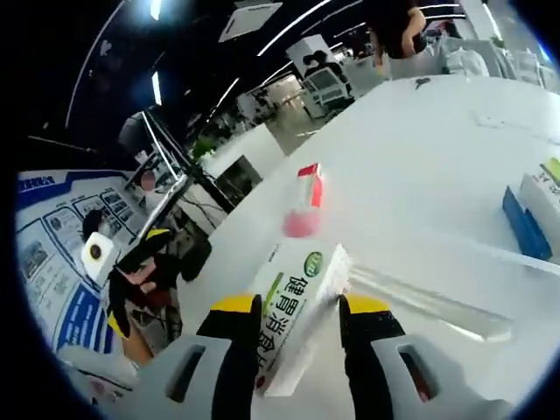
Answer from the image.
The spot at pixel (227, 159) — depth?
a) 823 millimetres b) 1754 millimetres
b)

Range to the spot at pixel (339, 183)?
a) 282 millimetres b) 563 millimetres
a)

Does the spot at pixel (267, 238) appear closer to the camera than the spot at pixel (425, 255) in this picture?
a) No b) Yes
a)

